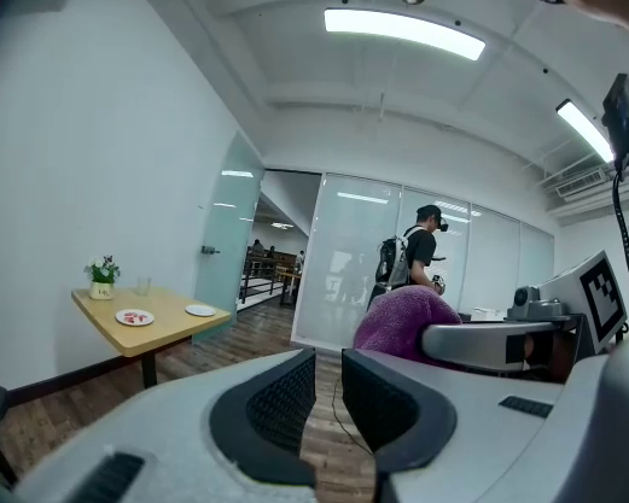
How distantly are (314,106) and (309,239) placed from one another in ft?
7.29

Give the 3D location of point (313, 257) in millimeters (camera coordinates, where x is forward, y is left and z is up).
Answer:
(2379, 17, -78)

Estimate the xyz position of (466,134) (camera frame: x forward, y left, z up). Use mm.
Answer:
(2144, -2455, 1987)

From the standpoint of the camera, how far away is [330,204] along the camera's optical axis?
95.31 inches

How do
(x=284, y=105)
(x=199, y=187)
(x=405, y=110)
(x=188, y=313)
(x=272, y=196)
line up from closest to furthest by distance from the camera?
(x=188, y=313), (x=199, y=187), (x=405, y=110), (x=284, y=105), (x=272, y=196)

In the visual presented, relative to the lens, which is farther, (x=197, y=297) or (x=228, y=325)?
(x=228, y=325)

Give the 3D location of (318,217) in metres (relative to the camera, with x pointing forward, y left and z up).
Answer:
(2.424, -0.046, 0.455)

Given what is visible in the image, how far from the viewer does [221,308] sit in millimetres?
2130

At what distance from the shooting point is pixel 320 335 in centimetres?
227.0

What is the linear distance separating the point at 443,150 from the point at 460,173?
17.60 inches

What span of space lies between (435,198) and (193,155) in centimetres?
292.2

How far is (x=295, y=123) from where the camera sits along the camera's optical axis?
259.5cm

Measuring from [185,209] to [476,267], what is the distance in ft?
11.78

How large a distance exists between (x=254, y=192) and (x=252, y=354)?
2.07 m

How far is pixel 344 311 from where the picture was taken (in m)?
2.26

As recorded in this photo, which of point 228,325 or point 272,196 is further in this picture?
point 272,196

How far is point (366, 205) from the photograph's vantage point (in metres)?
2.36

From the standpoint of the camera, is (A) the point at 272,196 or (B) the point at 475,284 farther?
(A) the point at 272,196

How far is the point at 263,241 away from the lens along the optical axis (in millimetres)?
4285

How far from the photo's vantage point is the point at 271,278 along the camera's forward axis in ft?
15.10

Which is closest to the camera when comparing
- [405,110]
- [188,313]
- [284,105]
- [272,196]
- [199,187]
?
[188,313]

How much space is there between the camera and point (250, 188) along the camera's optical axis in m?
2.38

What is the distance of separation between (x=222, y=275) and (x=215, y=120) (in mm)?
1708
